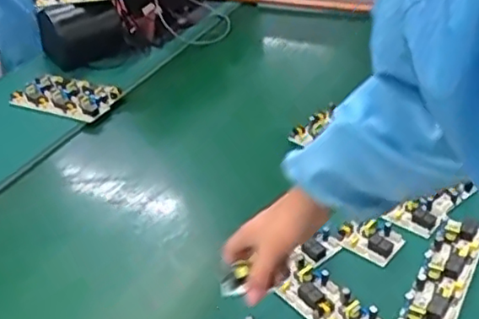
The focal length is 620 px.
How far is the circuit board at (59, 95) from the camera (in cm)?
134.3
